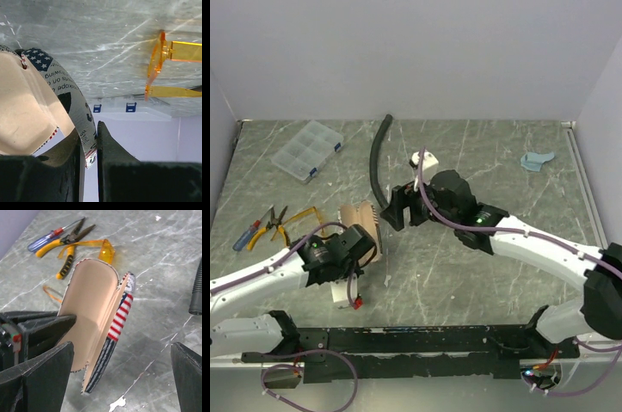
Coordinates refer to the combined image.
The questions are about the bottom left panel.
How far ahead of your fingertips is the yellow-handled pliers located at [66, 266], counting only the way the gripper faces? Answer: Roughly 29.3 centimetres ahead of the tips.
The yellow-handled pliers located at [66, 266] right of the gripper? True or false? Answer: false
